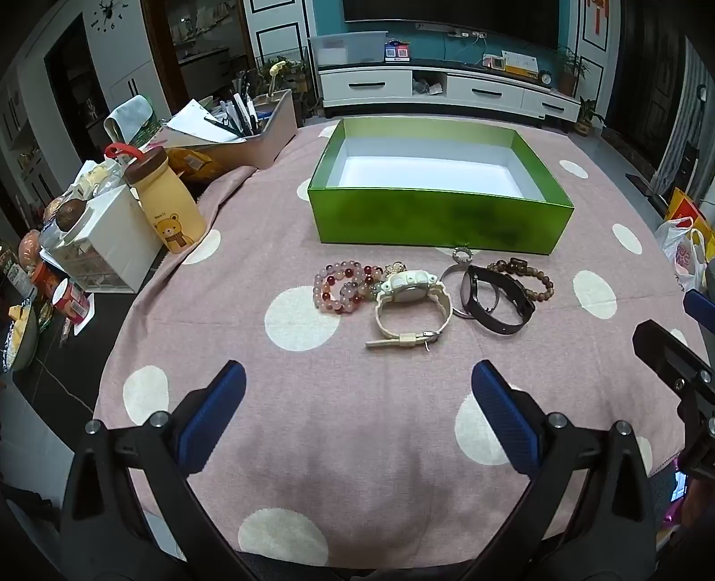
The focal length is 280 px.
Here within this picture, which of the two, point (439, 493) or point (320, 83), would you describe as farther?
point (320, 83)

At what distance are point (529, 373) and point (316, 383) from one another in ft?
0.599

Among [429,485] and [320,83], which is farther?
[320,83]

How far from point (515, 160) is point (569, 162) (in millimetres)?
228

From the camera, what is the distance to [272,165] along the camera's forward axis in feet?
1.426

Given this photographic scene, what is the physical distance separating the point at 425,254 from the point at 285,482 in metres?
0.249

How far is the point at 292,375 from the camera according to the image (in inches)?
8.48

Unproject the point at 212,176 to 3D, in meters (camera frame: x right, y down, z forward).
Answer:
(-0.248, -0.183, 0.401)

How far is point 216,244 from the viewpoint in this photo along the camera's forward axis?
32.0cm

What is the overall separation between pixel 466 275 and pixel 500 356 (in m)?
0.083

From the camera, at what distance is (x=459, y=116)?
1617 millimetres

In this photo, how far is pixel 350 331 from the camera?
0.236 meters

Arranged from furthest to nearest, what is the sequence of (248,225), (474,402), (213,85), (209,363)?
(213,85) > (248,225) > (209,363) > (474,402)

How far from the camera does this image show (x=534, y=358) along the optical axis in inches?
7.92

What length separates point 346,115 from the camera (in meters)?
1.665

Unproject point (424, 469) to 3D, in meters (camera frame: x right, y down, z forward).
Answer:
(0.049, 0.135, 0.162)

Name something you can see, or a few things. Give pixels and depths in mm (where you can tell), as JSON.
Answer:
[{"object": "silver bangle", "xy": [456, 279]}, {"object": "dark brown watch", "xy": [495, 304], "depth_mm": 237}, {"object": "yellow bottle", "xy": [167, 201], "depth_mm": 270}, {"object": "cream watch", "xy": [408, 308], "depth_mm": 246}, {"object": "round worktop", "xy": [358, 447], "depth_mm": 177}, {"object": "open green box", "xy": [440, 219], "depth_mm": 253}]

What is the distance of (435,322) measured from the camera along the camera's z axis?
9.21 inches
